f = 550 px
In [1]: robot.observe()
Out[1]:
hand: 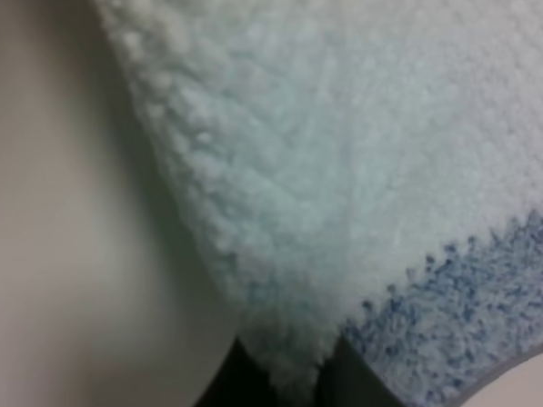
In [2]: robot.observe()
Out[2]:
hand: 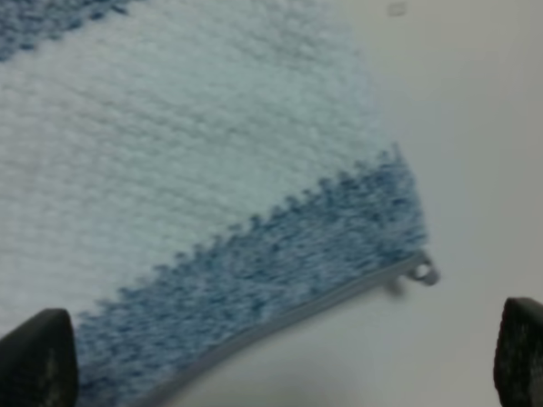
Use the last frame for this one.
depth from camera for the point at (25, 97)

18.3 cm.

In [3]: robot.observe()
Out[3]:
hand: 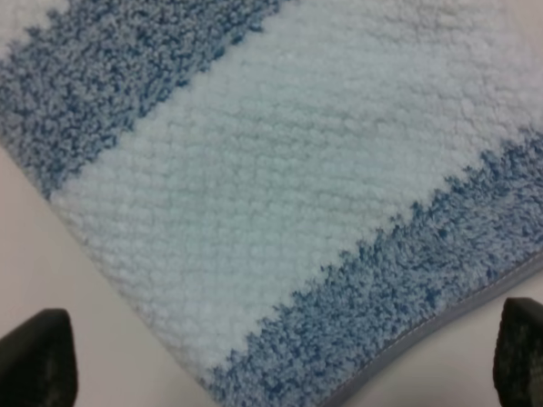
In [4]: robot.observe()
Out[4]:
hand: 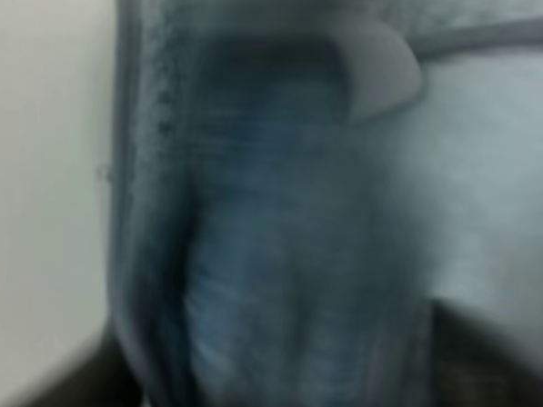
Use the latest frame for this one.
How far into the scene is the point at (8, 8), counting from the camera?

19.1 cm.

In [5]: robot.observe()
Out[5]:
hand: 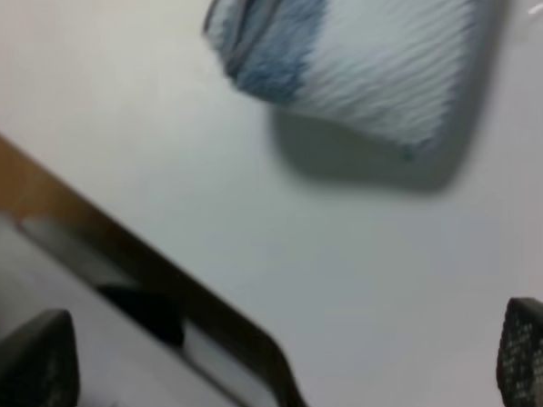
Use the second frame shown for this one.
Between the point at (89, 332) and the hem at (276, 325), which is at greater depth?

The hem at (276, 325).

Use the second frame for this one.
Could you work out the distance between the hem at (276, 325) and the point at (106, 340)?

7.1 cm.

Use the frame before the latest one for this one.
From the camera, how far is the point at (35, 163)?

20.3 cm.

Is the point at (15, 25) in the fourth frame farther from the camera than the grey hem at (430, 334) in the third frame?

Nope.

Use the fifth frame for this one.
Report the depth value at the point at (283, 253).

39.5 cm.

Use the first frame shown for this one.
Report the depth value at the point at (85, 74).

15.4 cm.

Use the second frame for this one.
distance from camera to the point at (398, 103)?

25.9 cm.

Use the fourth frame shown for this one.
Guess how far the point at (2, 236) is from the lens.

21.2 cm.

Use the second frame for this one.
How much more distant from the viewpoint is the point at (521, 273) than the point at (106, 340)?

9.4 cm.

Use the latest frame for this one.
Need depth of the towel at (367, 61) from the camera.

32.9 cm.

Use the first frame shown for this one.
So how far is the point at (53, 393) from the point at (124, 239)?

5.8 cm.

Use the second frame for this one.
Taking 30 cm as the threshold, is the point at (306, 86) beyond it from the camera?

Nope.

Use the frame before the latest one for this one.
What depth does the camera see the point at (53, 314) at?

21.9 cm.

